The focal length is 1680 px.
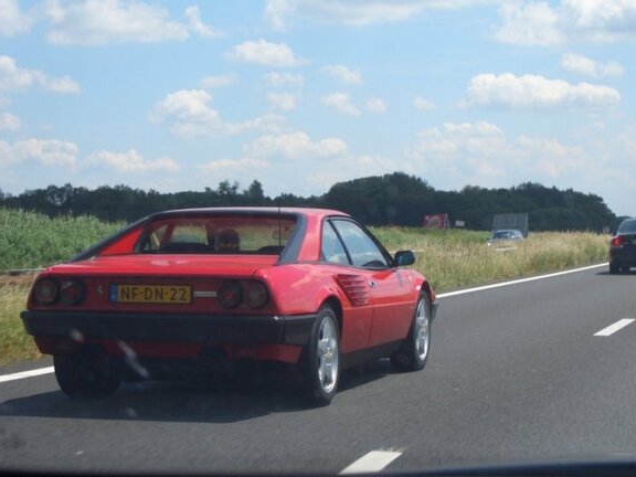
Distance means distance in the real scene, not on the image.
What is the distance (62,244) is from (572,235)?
1141 inches

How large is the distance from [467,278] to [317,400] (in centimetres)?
2527

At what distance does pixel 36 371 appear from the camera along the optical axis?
14049 mm

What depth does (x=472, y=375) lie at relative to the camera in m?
14.0

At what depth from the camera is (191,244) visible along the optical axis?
1248cm

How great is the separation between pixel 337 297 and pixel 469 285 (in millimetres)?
22889

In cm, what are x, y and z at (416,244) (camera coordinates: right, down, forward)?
(271, 17, 4620)

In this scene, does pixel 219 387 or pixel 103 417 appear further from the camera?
pixel 219 387

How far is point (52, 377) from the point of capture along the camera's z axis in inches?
535

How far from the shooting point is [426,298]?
591 inches

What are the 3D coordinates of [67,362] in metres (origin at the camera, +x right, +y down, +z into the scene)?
(-1.75, 0.87, 11.78)

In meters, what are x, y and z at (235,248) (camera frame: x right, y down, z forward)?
(-0.61, 0.08, 12.49)

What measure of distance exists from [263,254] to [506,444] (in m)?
2.88

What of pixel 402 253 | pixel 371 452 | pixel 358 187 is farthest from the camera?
pixel 358 187

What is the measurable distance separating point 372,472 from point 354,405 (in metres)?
3.60

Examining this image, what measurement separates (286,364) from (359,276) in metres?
1.73

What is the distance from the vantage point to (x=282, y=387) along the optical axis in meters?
12.5

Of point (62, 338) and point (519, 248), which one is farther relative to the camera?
point (519, 248)

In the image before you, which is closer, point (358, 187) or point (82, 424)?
point (82, 424)

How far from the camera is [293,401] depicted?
11925 mm

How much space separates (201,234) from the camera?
12655 millimetres

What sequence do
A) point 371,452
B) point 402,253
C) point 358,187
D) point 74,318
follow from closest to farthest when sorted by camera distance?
point 371,452 → point 74,318 → point 402,253 → point 358,187

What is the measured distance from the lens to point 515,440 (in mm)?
9950
